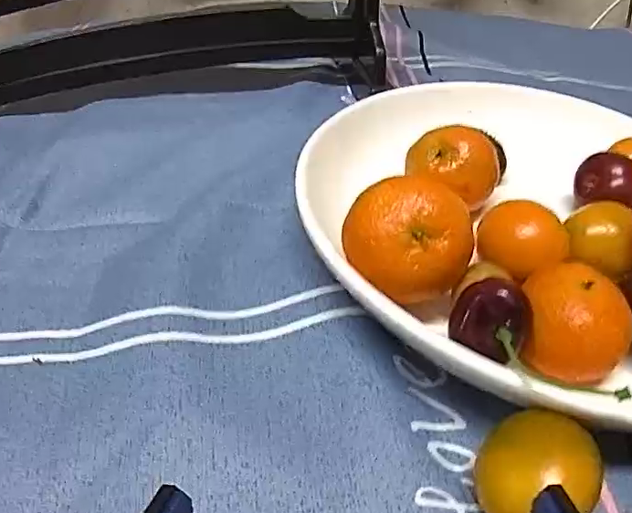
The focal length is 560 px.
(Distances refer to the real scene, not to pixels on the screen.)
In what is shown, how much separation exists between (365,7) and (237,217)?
19.7cm

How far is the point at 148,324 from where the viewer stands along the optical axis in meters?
0.216

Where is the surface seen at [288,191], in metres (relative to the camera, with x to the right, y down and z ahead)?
(-0.014, -0.034, 0.289)

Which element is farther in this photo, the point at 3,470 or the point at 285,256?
the point at 285,256

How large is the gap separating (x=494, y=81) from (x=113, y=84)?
0.305 metres

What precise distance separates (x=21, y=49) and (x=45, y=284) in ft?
0.731

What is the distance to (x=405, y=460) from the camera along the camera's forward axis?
0.542 ft

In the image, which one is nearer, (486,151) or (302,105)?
(486,151)

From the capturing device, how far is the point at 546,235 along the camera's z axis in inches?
7.91

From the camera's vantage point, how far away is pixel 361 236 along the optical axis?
7.32 inches

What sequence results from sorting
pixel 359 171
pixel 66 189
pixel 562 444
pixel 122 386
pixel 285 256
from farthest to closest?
pixel 66 189 > pixel 359 171 > pixel 285 256 > pixel 122 386 > pixel 562 444

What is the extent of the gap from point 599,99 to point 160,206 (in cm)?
36.4

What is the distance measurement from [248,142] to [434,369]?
7.79 inches

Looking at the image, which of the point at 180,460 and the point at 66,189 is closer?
the point at 180,460

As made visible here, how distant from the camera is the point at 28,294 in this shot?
0.234 metres

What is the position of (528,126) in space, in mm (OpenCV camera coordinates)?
(129, -84, 326)

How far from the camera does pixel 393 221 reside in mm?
183

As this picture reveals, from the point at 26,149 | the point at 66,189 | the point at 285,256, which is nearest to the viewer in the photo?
the point at 285,256

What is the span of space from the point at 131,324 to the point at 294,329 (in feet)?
0.219

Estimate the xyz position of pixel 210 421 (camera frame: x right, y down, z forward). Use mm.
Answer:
(-36, 54, 180)

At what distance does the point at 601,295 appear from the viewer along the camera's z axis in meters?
0.171

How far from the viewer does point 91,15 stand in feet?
3.195

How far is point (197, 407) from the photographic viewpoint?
0.185 metres
